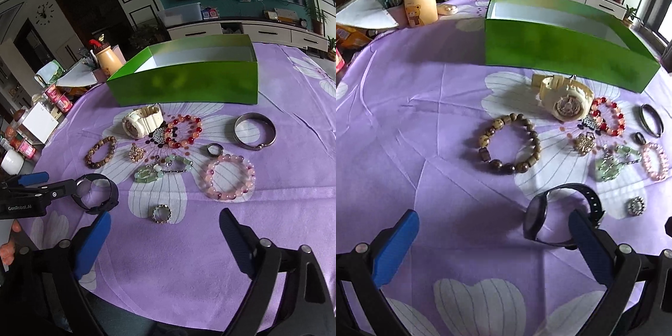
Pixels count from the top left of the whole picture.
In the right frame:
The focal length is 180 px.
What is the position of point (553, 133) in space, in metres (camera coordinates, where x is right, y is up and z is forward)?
(0.053, 0.036, 0.188)

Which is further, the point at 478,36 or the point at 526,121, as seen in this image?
the point at 478,36

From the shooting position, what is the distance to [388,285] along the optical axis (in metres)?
0.12

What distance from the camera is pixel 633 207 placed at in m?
0.16

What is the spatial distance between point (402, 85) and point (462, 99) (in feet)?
0.31

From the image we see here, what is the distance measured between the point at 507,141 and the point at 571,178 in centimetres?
7.4

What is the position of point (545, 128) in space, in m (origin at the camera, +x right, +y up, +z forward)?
(0.045, 0.042, 0.189)

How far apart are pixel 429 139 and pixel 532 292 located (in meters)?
0.17

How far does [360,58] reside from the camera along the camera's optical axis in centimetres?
22.7

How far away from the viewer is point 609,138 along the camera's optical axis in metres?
0.19

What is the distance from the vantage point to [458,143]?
174 millimetres

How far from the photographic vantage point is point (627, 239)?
0.488 ft

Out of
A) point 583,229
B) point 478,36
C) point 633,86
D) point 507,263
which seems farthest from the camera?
point 478,36

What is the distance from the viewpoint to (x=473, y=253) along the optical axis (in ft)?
0.45

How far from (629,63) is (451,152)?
27.6 cm

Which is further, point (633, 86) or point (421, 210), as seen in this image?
point (633, 86)

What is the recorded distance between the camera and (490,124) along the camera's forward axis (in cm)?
18.5
